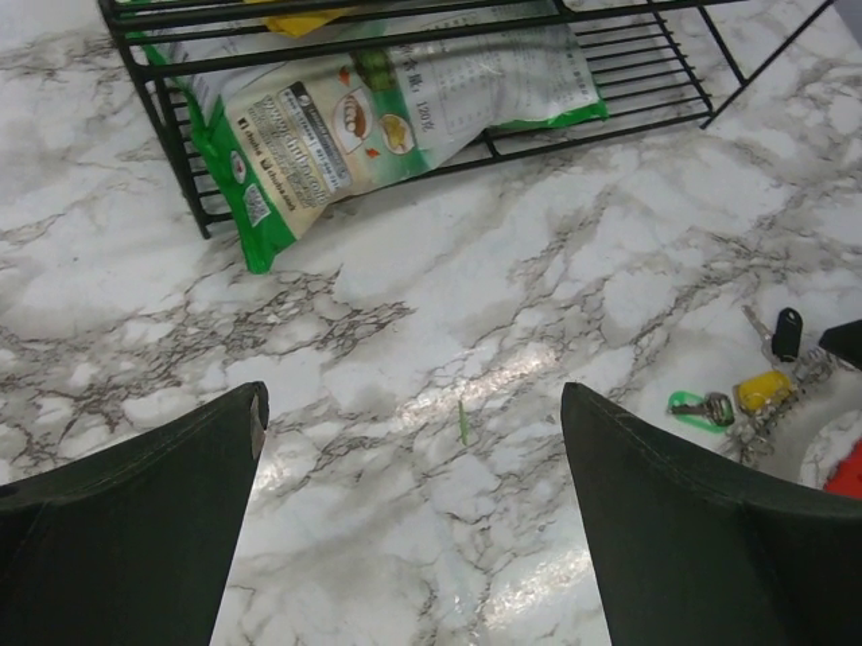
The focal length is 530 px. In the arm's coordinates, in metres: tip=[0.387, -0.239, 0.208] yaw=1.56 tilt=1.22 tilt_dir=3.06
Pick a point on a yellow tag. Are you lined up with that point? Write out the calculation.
Yellow tag: at (298, 26)
Going straight down, the gripper lands at: (361, 460)
Error right in the image ≈ -0.047 m
Error up in the image ≈ 0.162 m
Image right, in the arm's axes = (cos(yaw), sin(yaw)) = (cos(1.56), sin(1.56)) = (0.011, 1.000)
Image up, in the arm's axes = (-sin(yaw), cos(yaw)) = (-1.000, 0.011)
Move = error right × image right + error up × image up = -0.047 × (0.011, 1.000) + 0.162 × (-1.000, 0.011) = (-0.163, -0.045) m
Target = tip + move = (0.387, -0.239) + (-0.163, -0.045) = (0.224, -0.284) m
Length of the move = √((-0.163)² + (-0.045)²) = 0.169 m
Lined up (within 0.02 m)? 0.169 ≥ 0.02, so no
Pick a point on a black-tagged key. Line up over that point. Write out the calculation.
Black-tagged key: at (788, 329)
Going straight down, the gripper lands at: (361, 460)
Error right in the image ≈ 0.334 m
Error up in the image ≈ 0.108 m
Image right, in the arm's axes = (cos(yaw), sin(yaw)) = (cos(1.56), sin(1.56)) = (0.011, 1.000)
Image up, in the arm's axes = (-sin(yaw), cos(yaw)) = (-1.000, 0.011)
Move = error right × image right + error up × image up = 0.334 × (0.011, 1.000) + 0.108 × (-1.000, 0.011) = (-0.104, 0.335) m
Target = tip + move = (0.387, -0.239) + (-0.104, 0.335) = (0.283, 0.096) m
Length of the move = √((-0.104)² + 0.335²) = 0.351 m
Lined up before moving (within 0.02 m)? 0.351 ≥ 0.02, so no
